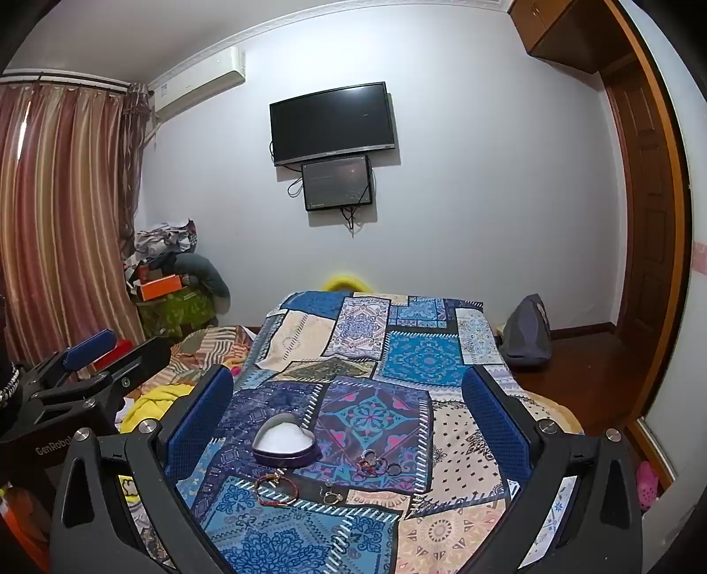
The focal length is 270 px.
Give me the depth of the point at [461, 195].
Estimated at 143.1 cm.
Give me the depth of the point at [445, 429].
Estimated at 38.0 cm.
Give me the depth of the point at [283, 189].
Estimated at 162.6 cm.
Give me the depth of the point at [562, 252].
Estimated at 136.9 cm.
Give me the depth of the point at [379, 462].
Estimated at 35.6 cm.
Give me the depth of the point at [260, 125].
Estimated at 152.1 cm.
